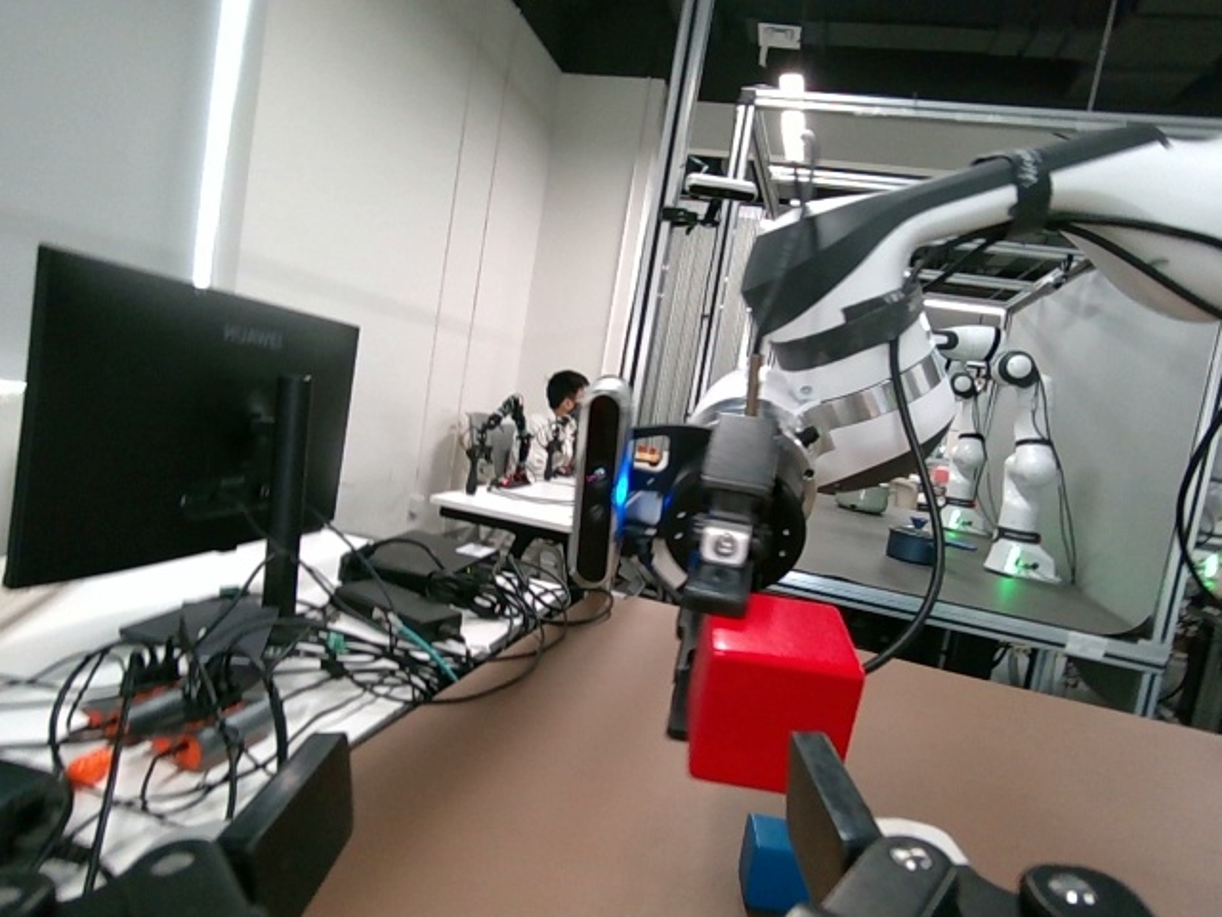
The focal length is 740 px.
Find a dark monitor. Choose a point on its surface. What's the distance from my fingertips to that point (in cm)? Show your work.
Where the fingertips would meet: at (570, 746), depth ≈ 16.4 cm
Dark monitor: at (159, 453), depth ≈ 81.3 cm
Ahead = object depth - fingertip depth = 81.3 - 16.4 = 64.9 cm
Right of the fingertips ≈ -49.7 cm
Down from the fingertips ≈ -7.7 cm
Straight-line distance = sqrt(ahead^2 + right^2 + down^2) = sqrt(64.9^2 + (-49.7)^2 + (-7.7)^2) = 82.1 cm
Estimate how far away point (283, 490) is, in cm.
92.5
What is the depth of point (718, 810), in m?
0.70
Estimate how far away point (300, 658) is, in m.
0.87
